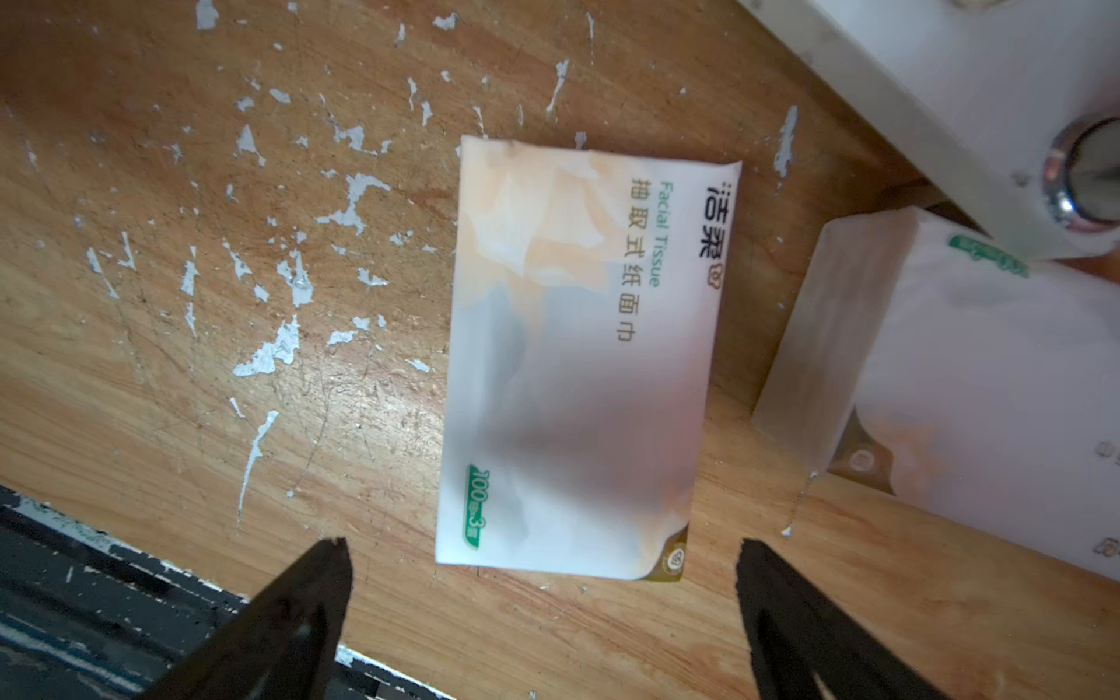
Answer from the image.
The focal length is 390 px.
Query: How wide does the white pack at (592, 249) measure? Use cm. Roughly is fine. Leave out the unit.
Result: 9
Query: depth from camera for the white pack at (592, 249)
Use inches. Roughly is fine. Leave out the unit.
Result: 5
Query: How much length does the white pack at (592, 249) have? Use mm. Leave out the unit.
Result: 131
